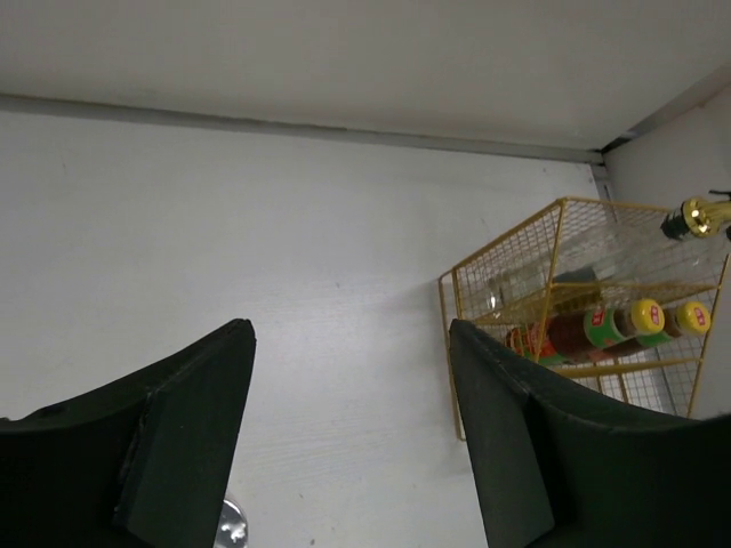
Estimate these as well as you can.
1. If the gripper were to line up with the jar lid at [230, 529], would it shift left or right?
left
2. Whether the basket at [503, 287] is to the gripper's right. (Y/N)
Y
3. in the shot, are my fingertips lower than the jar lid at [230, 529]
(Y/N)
N
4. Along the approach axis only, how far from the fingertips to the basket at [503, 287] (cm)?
approx. 26.2 cm
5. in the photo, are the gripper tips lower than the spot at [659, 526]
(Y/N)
N
